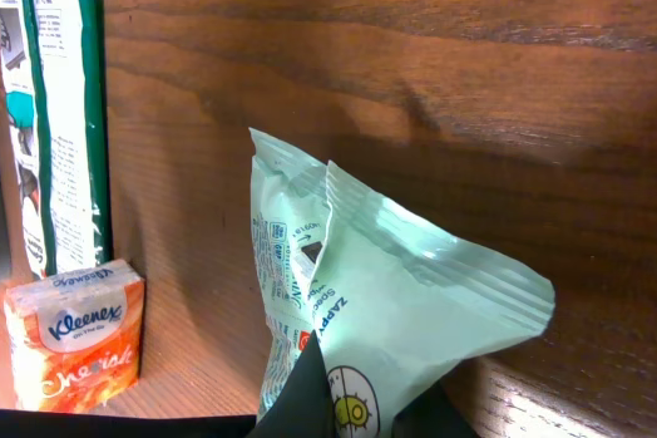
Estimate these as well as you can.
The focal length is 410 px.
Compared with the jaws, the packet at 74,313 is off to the left.
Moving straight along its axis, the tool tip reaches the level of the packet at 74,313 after 7.3 cm.
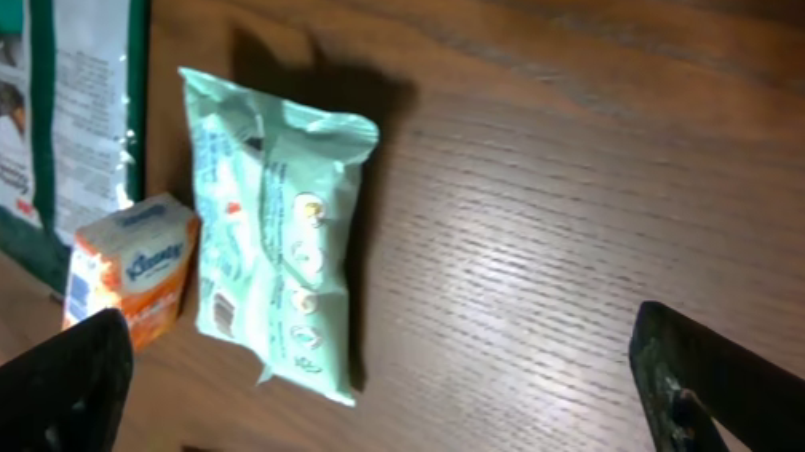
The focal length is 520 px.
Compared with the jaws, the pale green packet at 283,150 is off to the left.
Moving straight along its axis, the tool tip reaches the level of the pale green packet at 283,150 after 8.7 cm.
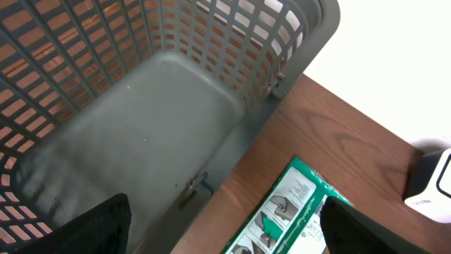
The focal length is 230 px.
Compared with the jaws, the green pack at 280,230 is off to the right.
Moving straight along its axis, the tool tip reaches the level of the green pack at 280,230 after 20.4 cm.
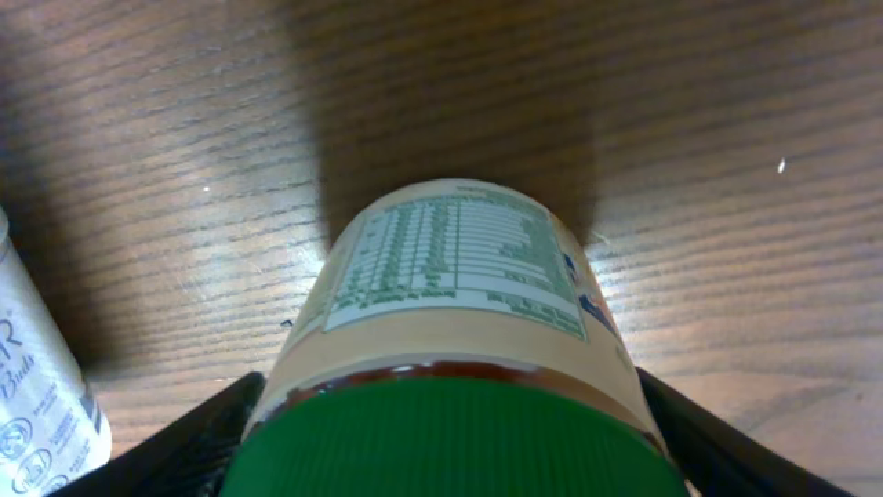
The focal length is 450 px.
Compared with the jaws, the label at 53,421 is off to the left.
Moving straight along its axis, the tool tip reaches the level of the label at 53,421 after 1.0 cm.
